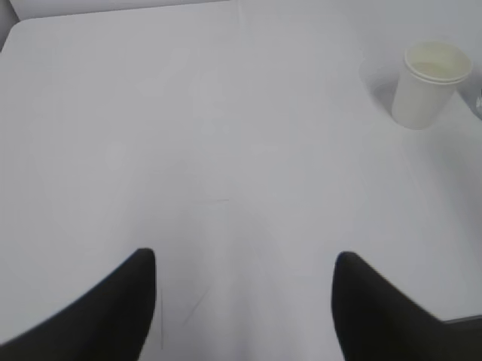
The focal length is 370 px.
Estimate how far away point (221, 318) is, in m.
0.327
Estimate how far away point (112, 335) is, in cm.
8.4
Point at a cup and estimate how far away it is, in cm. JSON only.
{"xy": [429, 83], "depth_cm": 40.0}
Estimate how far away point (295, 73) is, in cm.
53.1
